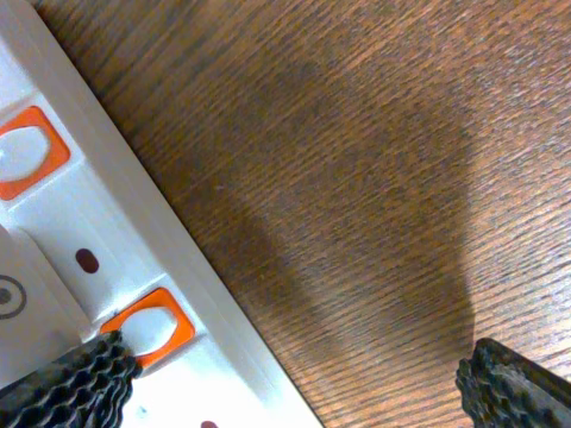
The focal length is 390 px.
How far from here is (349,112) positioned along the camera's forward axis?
0.093m

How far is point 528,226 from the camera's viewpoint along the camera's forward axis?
8.7 cm

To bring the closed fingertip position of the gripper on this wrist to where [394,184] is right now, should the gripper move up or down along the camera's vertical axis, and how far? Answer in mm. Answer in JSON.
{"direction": "up", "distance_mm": 42}

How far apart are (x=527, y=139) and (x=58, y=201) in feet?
0.364

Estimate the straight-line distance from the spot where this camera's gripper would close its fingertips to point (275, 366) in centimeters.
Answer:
2.4

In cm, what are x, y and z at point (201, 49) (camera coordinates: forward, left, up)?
(10.0, 2.1, 4.2)

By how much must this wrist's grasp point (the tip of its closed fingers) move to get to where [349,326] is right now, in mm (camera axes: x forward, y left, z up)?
(13, -14, 3)

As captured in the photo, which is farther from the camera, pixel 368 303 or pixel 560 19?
pixel 368 303

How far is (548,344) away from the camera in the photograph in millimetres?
92

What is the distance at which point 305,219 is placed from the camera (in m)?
0.104

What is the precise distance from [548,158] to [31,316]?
0.116 m

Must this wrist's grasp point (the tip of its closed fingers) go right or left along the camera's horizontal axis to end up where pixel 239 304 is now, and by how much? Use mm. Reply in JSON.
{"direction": "left", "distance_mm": 17}

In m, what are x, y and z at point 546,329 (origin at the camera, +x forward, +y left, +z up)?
(0.092, -0.064, -0.028)

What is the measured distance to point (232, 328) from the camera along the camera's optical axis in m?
0.109

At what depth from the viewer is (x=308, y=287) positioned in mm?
109

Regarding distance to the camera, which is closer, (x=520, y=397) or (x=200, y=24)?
(x=520, y=397)

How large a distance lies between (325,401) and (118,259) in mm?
73

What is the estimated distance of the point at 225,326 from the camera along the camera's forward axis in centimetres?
10.7

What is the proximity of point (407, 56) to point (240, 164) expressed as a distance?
0.161 ft

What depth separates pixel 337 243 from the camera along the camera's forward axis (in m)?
0.102

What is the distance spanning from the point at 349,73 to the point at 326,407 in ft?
0.317

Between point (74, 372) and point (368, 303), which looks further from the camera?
point (368, 303)

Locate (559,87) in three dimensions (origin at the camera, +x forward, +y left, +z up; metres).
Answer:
(0.078, -0.057, 0.027)

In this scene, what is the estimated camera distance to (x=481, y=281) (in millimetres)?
94

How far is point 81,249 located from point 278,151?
5.5cm
